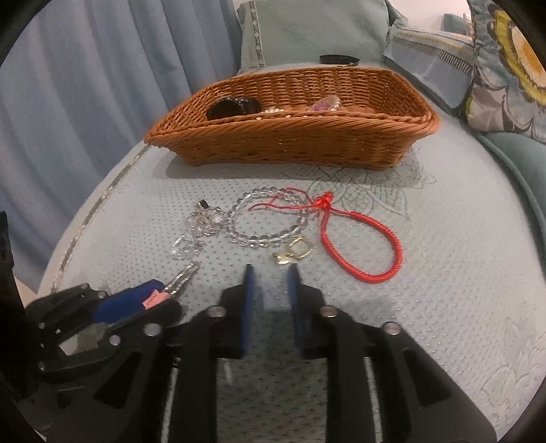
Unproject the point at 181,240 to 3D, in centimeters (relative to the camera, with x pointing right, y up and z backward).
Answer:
(-7.5, -1.6, -16.2)

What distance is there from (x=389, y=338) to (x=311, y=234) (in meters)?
0.090

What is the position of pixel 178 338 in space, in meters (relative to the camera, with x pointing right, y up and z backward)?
(-0.034, -0.043, -0.062)

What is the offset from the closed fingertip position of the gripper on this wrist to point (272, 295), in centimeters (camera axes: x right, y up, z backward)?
(-0.1, -0.8, 1.0)

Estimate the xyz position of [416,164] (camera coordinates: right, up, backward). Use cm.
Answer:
(14.6, 5.8, -17.1)

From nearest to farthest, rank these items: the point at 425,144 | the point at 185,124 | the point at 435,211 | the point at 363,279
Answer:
the point at 363,279 → the point at 435,211 → the point at 425,144 → the point at 185,124

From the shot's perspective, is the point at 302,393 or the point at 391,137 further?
the point at 391,137

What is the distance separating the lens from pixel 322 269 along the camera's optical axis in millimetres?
124

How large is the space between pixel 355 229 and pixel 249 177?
4.33 inches

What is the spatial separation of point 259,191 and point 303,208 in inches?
1.72

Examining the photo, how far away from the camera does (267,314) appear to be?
0.113 m

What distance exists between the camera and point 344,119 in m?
0.119

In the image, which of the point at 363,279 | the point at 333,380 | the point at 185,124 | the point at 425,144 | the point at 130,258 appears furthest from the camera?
the point at 185,124

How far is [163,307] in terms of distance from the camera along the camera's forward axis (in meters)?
0.105

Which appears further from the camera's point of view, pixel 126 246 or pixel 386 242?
pixel 126 246

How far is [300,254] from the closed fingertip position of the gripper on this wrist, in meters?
0.024

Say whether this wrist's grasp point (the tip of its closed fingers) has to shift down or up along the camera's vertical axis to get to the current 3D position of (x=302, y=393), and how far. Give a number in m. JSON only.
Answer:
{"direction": "down", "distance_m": 0.052}

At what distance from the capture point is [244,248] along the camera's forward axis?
5.71 inches

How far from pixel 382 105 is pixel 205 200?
246mm

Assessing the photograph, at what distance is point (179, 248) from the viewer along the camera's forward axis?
0.158 meters

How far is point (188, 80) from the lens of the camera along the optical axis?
654 mm

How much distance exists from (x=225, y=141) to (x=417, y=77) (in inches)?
24.33

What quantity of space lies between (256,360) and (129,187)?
0.923 ft

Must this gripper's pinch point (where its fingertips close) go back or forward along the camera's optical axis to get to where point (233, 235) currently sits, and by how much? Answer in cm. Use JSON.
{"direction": "forward", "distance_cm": 2.5}

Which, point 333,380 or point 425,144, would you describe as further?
point 425,144

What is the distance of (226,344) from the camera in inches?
2.46

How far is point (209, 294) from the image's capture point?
0.419 feet
